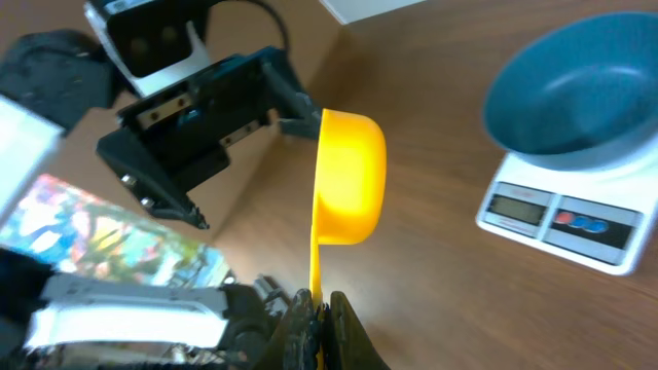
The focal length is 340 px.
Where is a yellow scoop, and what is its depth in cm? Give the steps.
Location: (351, 165)
Opposite edges: (314, 208), (378, 214)
Size in pixels = sqrt((378 - 314)**2 + (214 - 208)**2) = 64 px
True size ~ 2.7 cm
Depth = focal length * true size / size in pixels = 340 * 2.7 / 64 = 14.3 cm
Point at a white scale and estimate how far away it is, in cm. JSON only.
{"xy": [579, 214], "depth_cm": 34.1}
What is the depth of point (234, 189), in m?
1.01
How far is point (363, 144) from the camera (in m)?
0.14
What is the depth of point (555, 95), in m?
0.40
